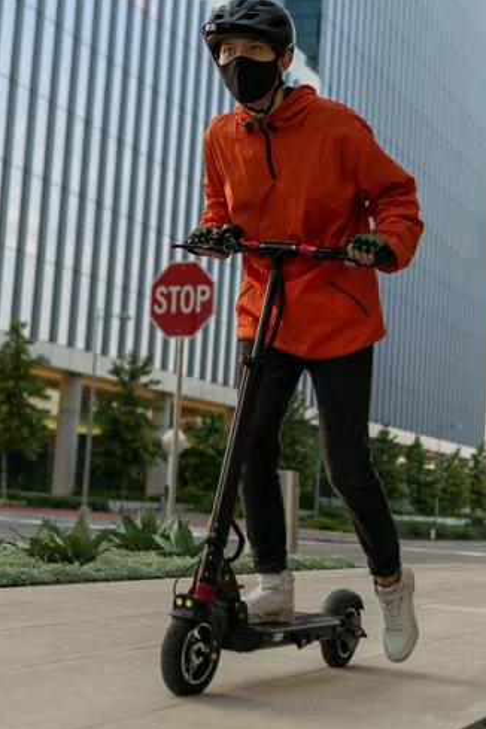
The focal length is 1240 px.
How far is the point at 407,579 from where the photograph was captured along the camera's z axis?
14.5 ft

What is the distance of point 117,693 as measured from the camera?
365 centimetres

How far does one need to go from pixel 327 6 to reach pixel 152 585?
70304mm

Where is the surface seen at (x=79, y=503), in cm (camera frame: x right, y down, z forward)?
(-544, 462, 4127)

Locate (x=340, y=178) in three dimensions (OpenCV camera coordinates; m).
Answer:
(0.33, -0.63, 4.18)

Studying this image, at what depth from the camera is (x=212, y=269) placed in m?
58.9

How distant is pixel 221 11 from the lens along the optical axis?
407 centimetres

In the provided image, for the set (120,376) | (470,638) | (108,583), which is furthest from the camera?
(120,376)

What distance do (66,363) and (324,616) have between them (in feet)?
141

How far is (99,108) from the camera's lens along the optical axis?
4856cm

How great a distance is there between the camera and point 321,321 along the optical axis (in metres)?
4.10

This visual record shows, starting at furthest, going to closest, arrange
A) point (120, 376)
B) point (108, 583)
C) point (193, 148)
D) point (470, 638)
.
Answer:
point (193, 148)
point (120, 376)
point (108, 583)
point (470, 638)

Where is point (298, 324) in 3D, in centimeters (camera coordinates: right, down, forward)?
(19, -13, 411)

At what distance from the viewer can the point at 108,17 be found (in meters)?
49.0

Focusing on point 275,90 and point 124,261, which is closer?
point 275,90

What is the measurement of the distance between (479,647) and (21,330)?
35.2 meters

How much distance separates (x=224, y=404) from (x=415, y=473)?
11185 millimetres

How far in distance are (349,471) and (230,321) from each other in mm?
56685

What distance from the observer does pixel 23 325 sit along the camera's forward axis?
39257mm

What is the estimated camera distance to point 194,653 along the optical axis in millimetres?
3635

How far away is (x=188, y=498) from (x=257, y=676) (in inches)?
1929

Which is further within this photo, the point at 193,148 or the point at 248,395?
the point at 193,148

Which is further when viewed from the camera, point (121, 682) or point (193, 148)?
point (193, 148)
